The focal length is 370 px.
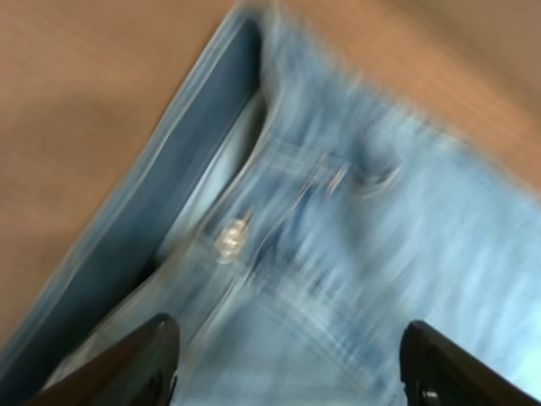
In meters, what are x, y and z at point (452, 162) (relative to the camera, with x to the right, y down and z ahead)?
(0.142, -0.031, 0.277)

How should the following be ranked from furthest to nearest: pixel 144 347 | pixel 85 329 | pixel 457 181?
pixel 457 181, pixel 85 329, pixel 144 347

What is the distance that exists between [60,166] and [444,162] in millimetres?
263

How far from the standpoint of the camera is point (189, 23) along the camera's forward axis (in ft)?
0.80

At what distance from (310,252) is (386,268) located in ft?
0.19

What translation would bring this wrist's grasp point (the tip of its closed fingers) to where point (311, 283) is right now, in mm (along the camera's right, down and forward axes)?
(23, 20, 151)

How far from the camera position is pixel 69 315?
0.21m

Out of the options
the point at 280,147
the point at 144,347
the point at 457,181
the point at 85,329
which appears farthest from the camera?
the point at 457,181

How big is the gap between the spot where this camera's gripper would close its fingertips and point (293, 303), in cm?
15.1

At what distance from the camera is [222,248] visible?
0.771 feet

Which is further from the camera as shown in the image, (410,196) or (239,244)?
(410,196)

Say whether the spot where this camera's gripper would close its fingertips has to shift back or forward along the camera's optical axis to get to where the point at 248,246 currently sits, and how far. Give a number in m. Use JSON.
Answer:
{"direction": "forward", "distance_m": 0.143}

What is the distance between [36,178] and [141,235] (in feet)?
0.22

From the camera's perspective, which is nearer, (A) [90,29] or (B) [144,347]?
(B) [144,347]

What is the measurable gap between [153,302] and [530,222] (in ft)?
0.97

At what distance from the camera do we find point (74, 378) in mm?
63

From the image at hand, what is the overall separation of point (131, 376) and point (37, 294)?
0.18m

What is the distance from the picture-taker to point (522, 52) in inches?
11.76

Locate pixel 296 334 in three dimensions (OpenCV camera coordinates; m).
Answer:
(0.018, 0.087, 0.241)

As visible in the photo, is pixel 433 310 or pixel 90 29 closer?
pixel 90 29

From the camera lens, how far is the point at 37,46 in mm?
223

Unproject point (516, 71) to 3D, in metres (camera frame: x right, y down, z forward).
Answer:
(0.209, -0.112, 0.296)

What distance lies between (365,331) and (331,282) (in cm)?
4.2

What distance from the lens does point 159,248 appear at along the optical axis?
22.8 centimetres

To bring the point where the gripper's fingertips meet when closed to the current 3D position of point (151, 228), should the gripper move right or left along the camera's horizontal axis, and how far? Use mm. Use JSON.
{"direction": "left", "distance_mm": 77}

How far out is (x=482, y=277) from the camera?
0.901ft

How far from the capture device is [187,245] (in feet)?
0.76
